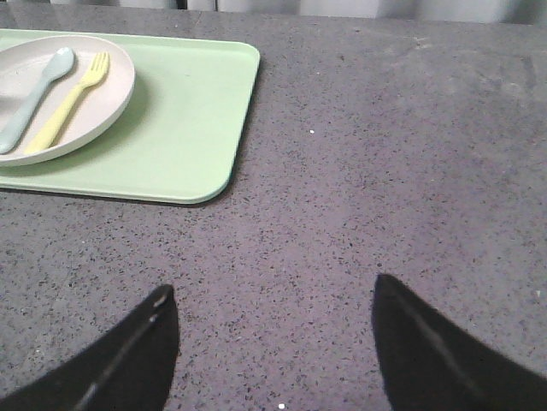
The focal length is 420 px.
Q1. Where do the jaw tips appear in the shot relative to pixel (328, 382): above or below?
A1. above

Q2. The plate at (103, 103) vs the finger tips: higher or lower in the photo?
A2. higher

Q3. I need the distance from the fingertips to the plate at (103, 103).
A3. 41.5 cm

